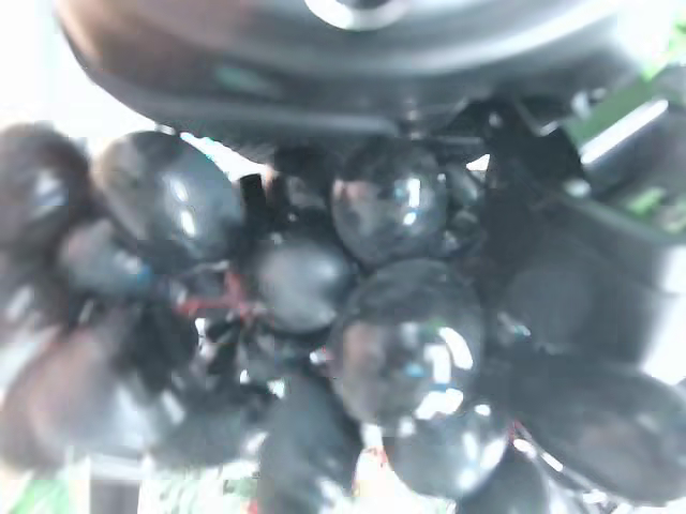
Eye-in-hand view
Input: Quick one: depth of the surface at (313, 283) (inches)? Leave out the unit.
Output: 2.8
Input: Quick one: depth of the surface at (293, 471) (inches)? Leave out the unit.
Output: 2.9
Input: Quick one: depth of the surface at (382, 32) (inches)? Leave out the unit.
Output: 1.8
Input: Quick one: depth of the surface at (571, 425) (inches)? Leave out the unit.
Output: 2.4
